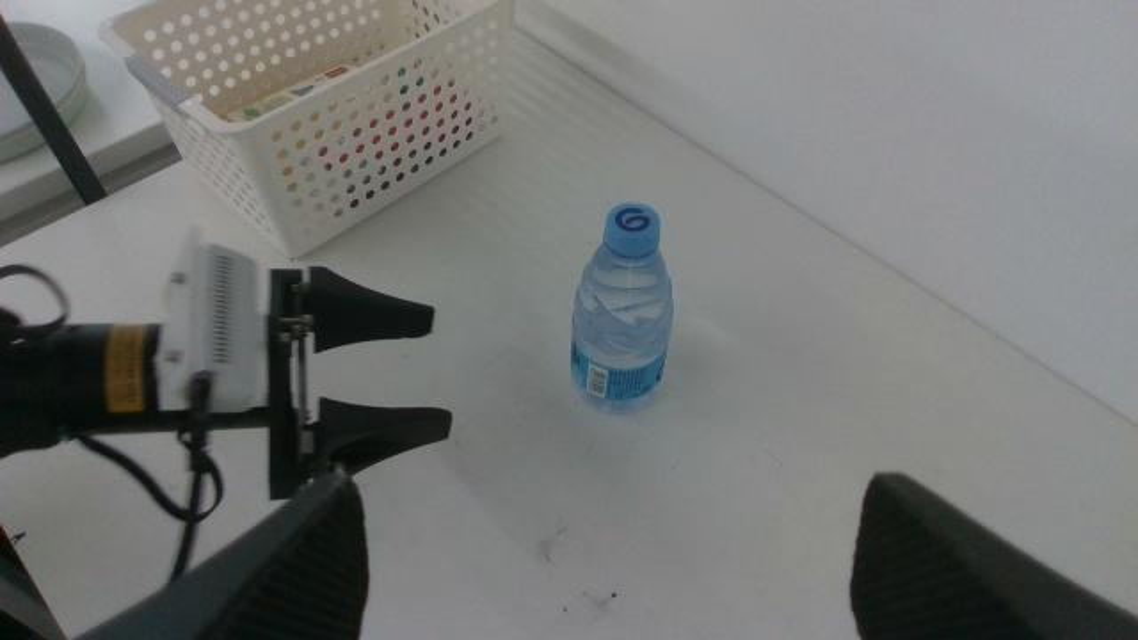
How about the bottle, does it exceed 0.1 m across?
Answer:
No
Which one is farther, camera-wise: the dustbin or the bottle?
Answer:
The dustbin is further.
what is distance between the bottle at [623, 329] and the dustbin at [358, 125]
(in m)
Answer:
Best guess: 0.263 m.
